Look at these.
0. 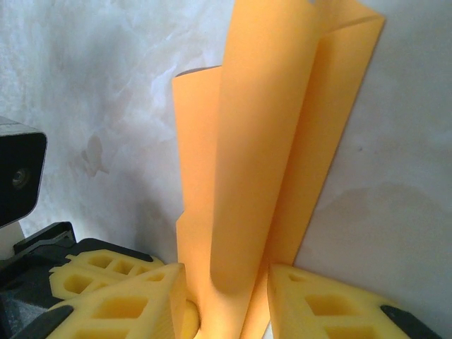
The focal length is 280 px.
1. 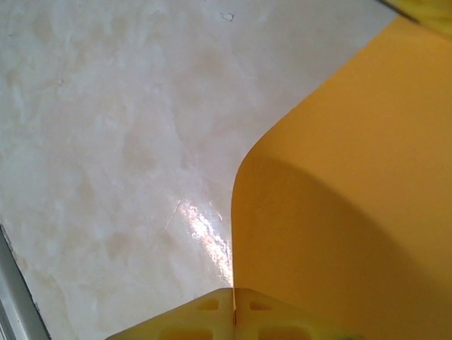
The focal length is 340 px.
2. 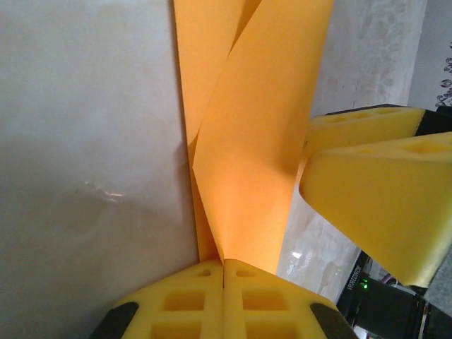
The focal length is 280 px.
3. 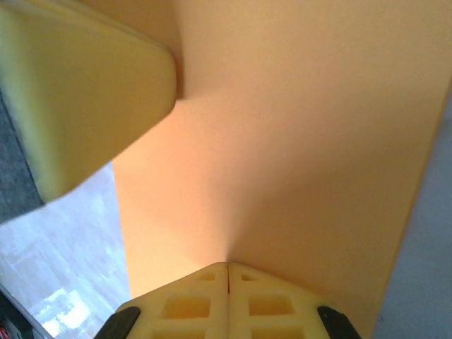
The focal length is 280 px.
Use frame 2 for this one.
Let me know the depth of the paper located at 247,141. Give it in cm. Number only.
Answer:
8.8
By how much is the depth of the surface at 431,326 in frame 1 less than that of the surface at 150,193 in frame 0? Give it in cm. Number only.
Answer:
5.1
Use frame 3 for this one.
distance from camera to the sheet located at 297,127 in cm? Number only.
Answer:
6.5
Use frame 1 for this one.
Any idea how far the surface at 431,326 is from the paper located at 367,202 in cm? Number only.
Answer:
4.0
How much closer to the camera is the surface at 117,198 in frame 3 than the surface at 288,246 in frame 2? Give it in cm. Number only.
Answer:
3.5
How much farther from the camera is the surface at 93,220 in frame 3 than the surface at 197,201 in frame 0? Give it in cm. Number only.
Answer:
2.0
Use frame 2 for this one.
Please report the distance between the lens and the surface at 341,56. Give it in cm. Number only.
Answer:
15.6
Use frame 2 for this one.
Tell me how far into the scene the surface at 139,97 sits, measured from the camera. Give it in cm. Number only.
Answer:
6.1
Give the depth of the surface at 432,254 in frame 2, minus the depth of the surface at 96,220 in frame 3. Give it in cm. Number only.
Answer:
-7.0
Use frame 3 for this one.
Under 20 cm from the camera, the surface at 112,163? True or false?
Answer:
true
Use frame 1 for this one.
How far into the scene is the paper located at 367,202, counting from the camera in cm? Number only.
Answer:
10.7
